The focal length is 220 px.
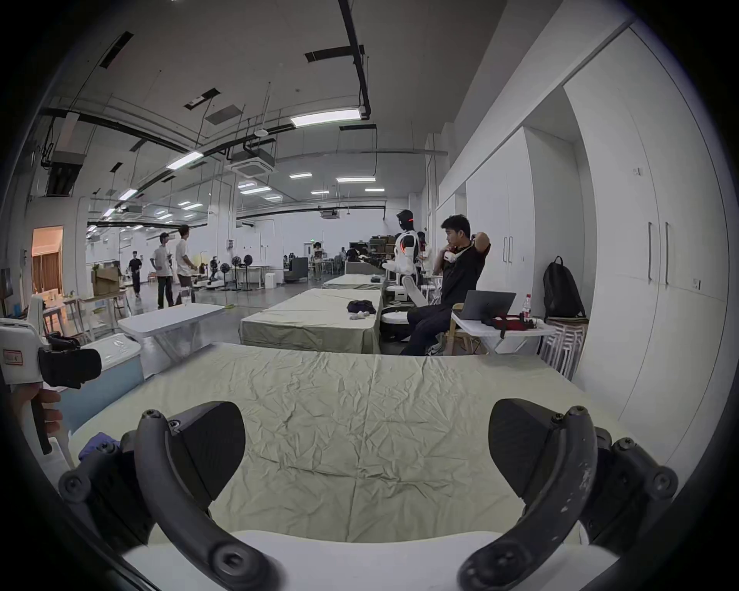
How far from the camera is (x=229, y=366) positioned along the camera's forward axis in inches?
34.81

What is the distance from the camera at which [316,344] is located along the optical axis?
1592 millimetres

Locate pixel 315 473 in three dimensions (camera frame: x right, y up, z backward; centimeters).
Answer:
(-13.7, -44.6, -41.9)

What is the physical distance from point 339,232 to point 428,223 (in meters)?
3.22

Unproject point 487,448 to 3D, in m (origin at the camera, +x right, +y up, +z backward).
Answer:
(0.342, -0.442, -0.475)

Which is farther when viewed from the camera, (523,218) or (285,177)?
(285,177)

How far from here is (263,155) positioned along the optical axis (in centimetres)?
393.2

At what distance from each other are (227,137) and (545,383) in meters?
6.92

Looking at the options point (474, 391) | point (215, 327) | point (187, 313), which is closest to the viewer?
point (474, 391)

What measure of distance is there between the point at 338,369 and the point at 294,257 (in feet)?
23.81

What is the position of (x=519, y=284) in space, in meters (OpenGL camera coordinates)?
(1.376, 0.107, -1.705)

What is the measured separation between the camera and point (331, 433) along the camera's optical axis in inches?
22.56

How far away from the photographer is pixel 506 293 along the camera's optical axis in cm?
108.0

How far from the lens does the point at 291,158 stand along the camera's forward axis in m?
5.60

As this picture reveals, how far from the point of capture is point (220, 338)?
2.52 m

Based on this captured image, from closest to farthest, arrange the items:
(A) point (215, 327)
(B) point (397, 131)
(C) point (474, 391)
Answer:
(C) point (474, 391), (A) point (215, 327), (B) point (397, 131)

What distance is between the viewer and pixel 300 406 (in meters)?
0.68

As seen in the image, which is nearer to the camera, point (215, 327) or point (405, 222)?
point (405, 222)

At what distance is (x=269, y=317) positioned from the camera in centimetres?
177.6

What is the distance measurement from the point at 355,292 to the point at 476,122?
454.7 cm

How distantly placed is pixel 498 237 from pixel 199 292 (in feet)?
25.90

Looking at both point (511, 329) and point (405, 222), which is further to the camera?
point (405, 222)

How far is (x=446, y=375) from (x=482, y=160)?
2.76 meters
